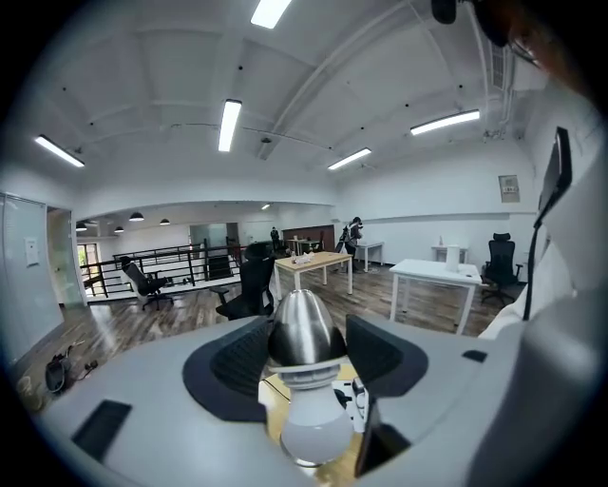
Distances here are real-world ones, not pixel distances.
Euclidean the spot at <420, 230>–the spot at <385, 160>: 226.9 centimetres
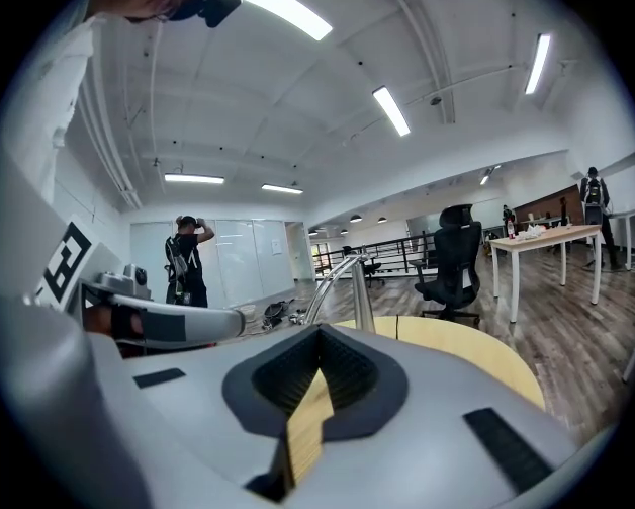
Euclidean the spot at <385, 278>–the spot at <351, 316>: 221.8 centimetres
